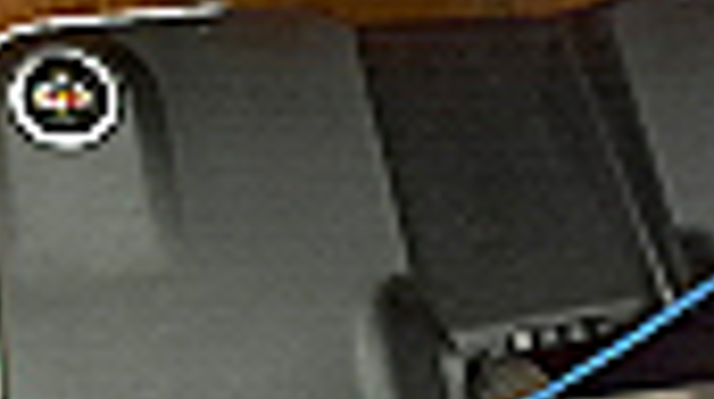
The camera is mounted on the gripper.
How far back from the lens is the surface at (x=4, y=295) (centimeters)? 39.9 cm
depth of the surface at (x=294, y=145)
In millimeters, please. 457 mm
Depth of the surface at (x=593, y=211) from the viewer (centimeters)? 51.6 cm
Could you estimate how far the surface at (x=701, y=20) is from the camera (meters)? 0.556 m
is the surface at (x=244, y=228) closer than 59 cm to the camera yes
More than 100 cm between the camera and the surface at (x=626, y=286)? no
